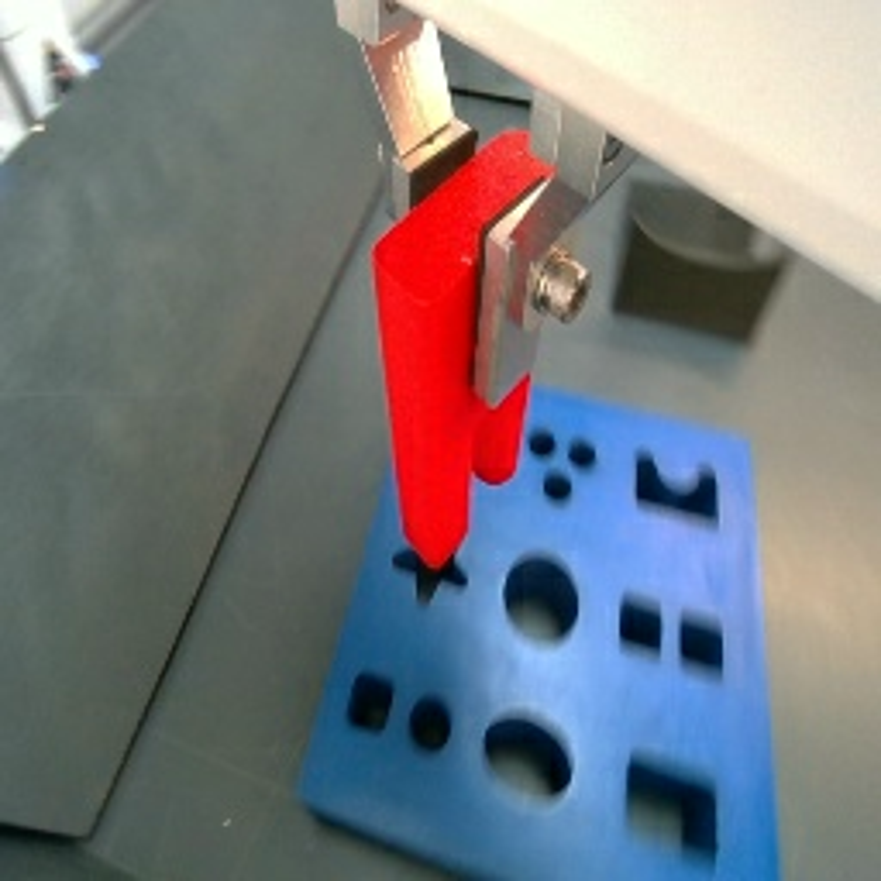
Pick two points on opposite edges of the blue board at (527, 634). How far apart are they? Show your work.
True span ~ 23.2 cm
Edges: (342, 634), (762, 634)
Span in the image = 762 - 342 = 420 px
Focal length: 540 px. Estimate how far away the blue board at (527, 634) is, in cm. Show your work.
Depth = focal length * true span / span in the image = 540 * 23.2 / 420 = 29.8 cm
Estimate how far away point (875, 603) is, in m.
0.351
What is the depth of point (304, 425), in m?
0.434
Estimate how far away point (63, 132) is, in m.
0.346
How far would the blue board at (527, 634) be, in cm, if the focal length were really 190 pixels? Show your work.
Depth = focal length * true span / span in the image = 190 * 23.2 / 420 = 10.5 cm
